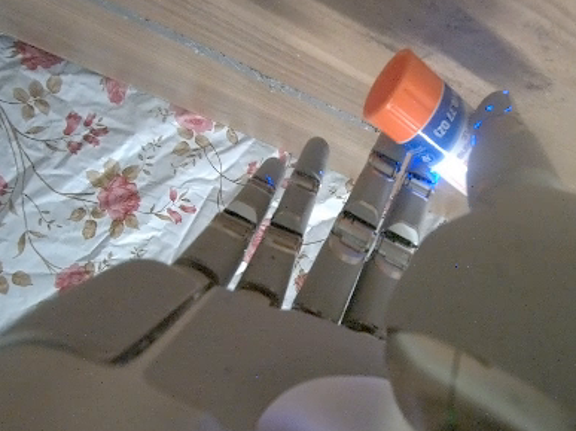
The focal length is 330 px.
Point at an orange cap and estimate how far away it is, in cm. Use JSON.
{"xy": [401, 103], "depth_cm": 11.6}
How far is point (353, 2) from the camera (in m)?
0.151
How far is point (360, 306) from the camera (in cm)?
11.2
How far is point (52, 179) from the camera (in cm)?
45.2
